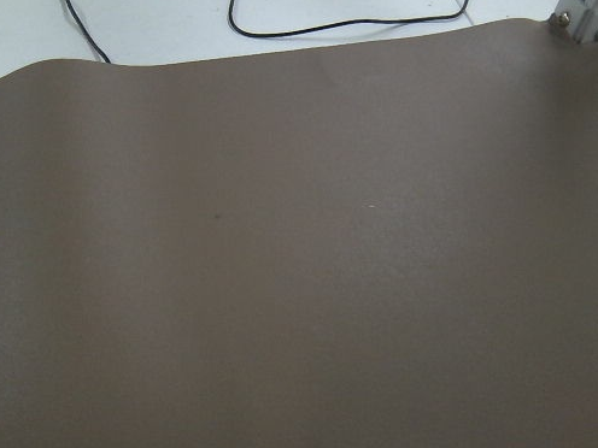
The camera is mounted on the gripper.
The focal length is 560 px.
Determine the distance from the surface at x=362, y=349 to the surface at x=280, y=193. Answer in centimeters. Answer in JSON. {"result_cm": 9.3}
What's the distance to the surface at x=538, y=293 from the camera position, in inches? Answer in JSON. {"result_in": 10.2}
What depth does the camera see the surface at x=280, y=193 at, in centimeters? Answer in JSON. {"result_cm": 28.7}
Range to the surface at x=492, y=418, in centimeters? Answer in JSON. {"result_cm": 22.3}
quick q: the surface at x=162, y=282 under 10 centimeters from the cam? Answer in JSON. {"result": false}
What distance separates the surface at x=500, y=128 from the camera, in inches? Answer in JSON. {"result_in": 12.7}
